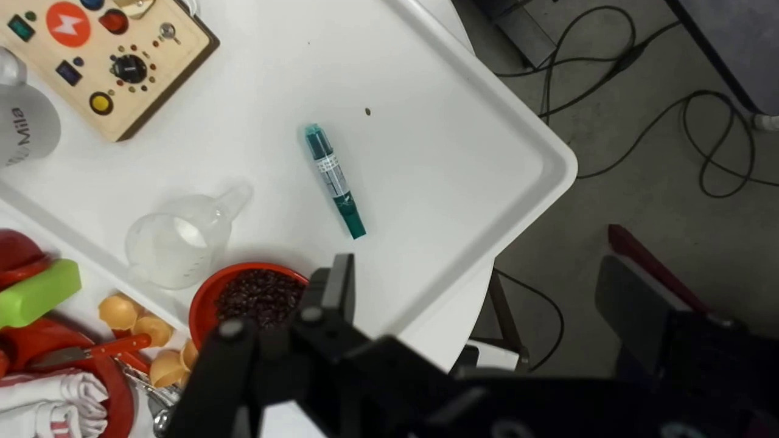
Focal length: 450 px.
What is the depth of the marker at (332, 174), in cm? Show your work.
True size ≈ 12.8 cm
Edge pixels: (310, 125), (360, 236)
Apparent size = √((360 - 310)² + (236 - 125)²) = 122 px
Depth = focal length × true size / apparent size = 450 × 12.8 / 122 = 47.2 cm
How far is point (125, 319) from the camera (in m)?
0.502
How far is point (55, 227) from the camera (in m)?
0.504
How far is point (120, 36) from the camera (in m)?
0.441
